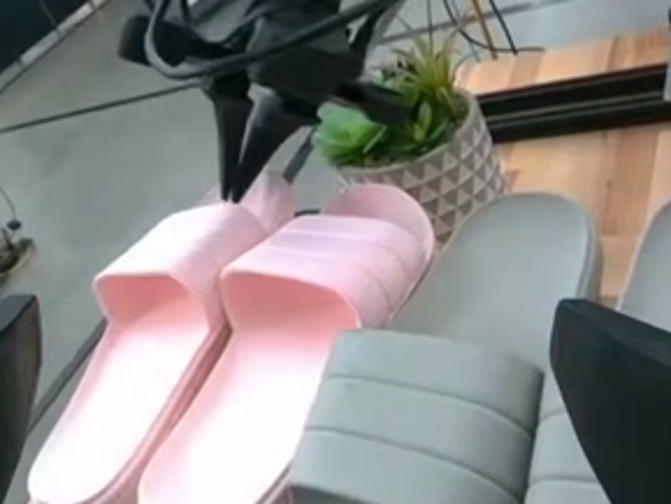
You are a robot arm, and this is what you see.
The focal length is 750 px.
[INFO] closer: point [323, 361] or point [523, 468]: Point [523, 468].
[INFO] closest between point [31, 370] and point [456, 300]: Point [31, 370].
[INFO] distance from point [456, 300] to point [523, 468]: 10.2 centimeters.
[INFO] point [546, 182] depth: 72.6 centimeters.
